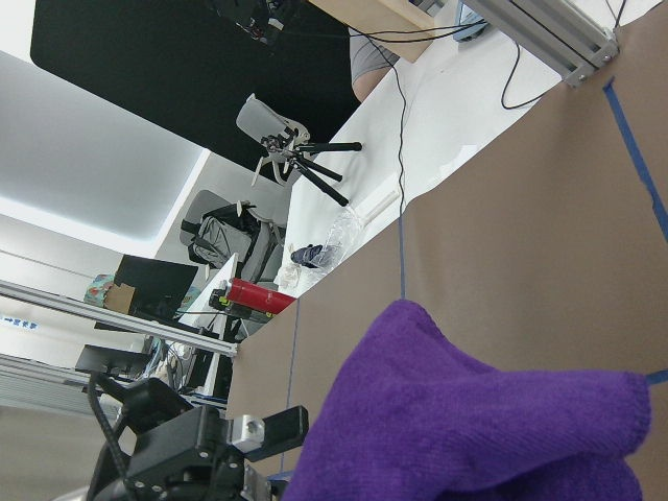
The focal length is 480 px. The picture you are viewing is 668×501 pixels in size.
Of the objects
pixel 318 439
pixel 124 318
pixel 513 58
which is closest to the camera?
pixel 318 439

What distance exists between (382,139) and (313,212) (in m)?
0.373

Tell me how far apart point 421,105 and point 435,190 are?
1.476 feet

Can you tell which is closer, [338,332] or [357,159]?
[338,332]

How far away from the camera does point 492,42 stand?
1.017 m

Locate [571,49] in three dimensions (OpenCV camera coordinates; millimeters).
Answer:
(281, -237, 572)

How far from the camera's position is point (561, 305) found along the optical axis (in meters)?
0.535

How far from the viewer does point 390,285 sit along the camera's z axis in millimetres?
848

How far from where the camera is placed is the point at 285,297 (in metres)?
1.374

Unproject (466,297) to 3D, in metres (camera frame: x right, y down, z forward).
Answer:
(0.182, 0.068, 0.673)

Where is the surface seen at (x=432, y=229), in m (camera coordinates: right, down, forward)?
(0.160, -0.033, 0.793)

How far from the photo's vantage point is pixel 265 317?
4.693 ft

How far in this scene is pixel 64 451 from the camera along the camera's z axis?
1.572m

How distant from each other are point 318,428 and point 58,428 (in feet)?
5.906

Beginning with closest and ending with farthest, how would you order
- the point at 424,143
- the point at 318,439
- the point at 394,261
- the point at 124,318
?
the point at 318,439 < the point at 394,261 < the point at 424,143 < the point at 124,318

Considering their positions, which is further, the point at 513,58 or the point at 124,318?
the point at 124,318

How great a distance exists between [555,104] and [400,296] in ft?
1.212

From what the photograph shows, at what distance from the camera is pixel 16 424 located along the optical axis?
1566 millimetres

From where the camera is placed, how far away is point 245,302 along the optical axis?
4.369ft

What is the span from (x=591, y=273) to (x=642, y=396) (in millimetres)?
411

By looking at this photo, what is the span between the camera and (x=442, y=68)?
45.89 inches

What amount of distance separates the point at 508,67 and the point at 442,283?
0.489 meters
